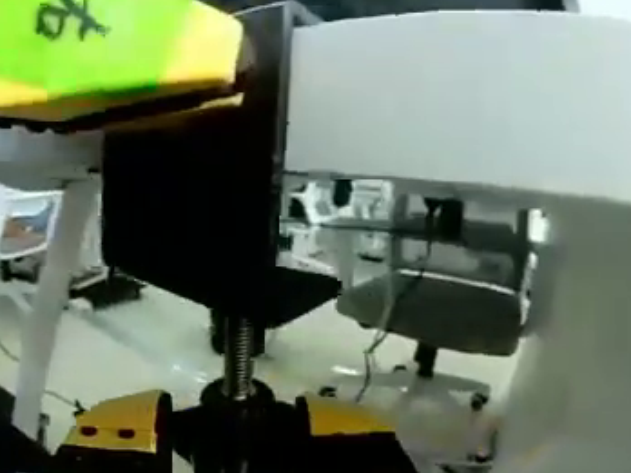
**Measure the black clamp fixture at pixel (185, 209) to the threaded screw at pixel (236, 343), straight line.
A. 6.9 cm B. 4.0 cm**
B.

**If I drew a straight line from the spot at pixel (258, 394) to the black knob at pixel (236, 430), how long would it be (cm)?**
1.2 cm

**Which object has the greater depth, the black clamp fixture at pixel (185, 209) or the white desk at pixel (512, 118)?
A. the white desk B. the black clamp fixture**
B.

**how far the white desk at pixel (512, 118) from the spot at pixel (136, 58)
A. 10.4 cm B. 1.1 cm C. 4.9 cm D. 2.3 cm**
C.

**Which is the more distant of the black knob at pixel (236, 430) and the spot at pixel (543, 64)?
A. the spot at pixel (543, 64) B. the black knob at pixel (236, 430)**
B.

**So how far away from us is the spot at pixel (443, 106) in this picture?
A. 4.6 cm B. 9.4 cm**
A.

**What's the camera depth reading for the threaded screw at pixel (236, 343)?
A. 33.4 cm B. 9.0 cm C. 17.3 cm D. 4.6 cm**
B.

